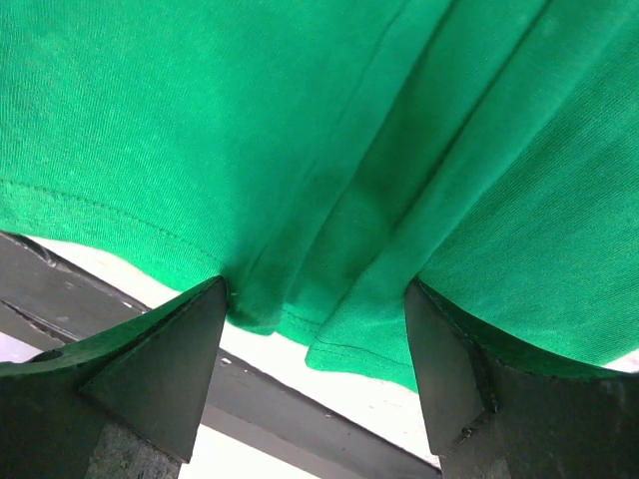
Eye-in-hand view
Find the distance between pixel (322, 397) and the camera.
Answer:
23.9 centimetres
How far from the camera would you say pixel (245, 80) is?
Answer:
10.5 centimetres
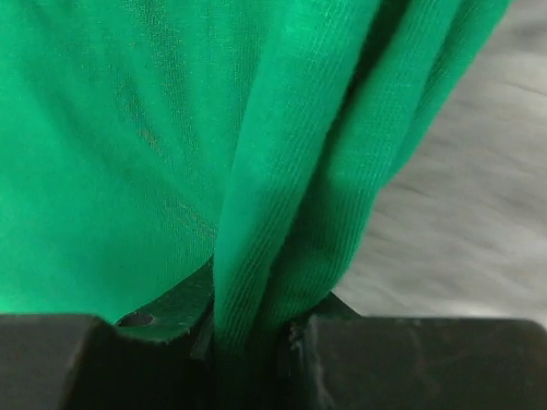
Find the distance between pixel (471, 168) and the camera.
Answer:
11.9 centimetres
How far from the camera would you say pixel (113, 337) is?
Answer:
3.4 centimetres
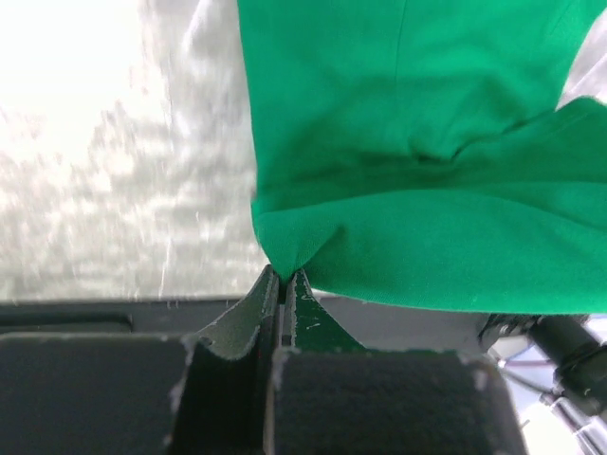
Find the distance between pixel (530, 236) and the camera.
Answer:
17.2 centimetres
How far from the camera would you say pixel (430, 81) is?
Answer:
23.9 centimetres
